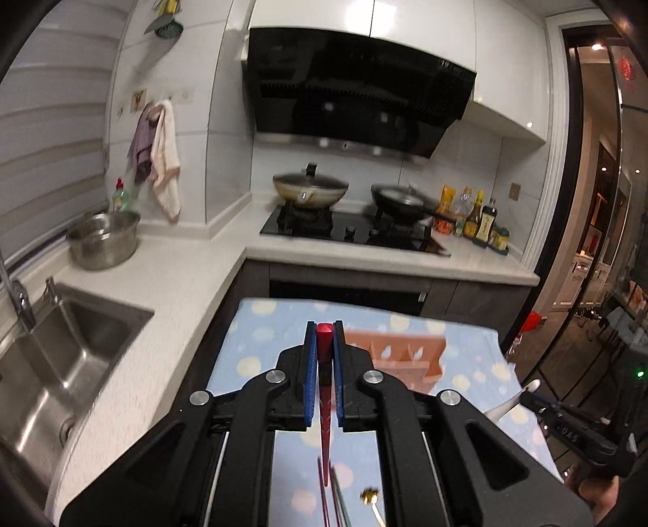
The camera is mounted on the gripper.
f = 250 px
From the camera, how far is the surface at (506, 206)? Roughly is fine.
116cm

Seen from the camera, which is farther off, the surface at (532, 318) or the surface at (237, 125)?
the surface at (532, 318)

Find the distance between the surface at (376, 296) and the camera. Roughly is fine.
90cm

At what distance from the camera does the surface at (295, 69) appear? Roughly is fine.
72cm

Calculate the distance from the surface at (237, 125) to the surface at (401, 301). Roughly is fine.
96cm

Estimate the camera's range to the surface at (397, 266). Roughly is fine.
83cm

